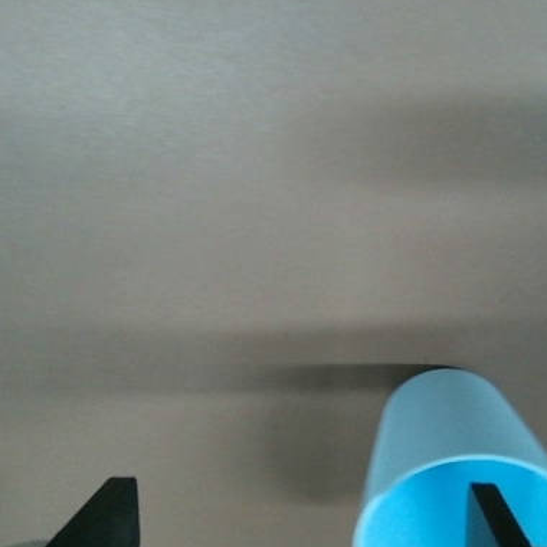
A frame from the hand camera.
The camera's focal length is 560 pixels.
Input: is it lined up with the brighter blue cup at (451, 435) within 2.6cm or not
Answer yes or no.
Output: no
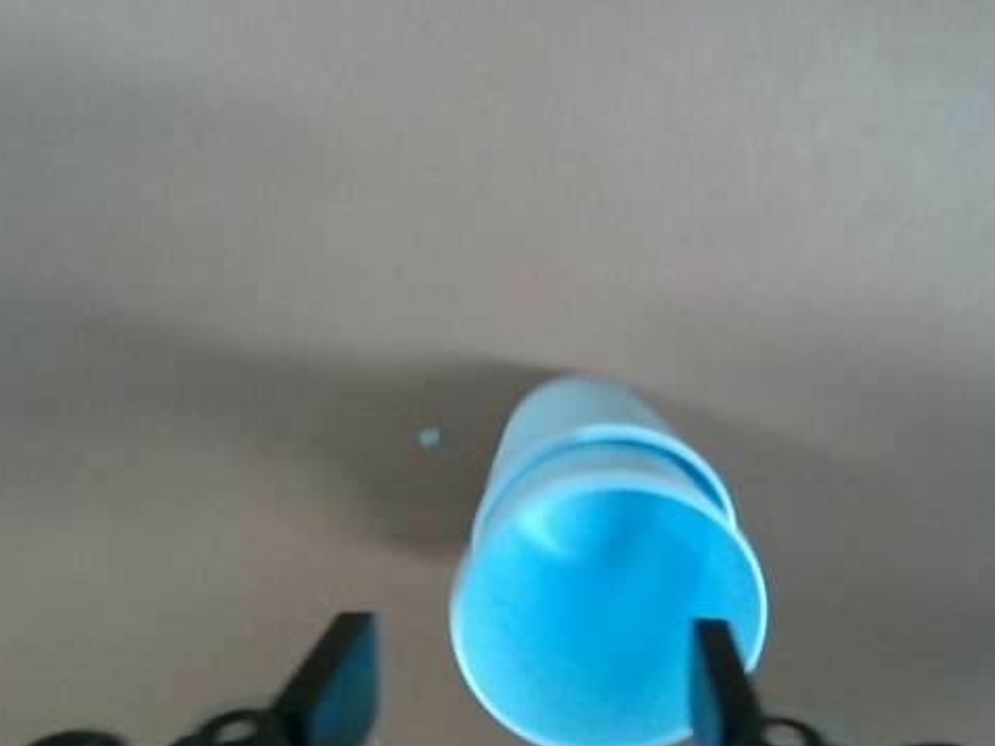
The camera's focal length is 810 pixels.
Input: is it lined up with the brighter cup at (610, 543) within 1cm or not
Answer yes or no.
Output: no
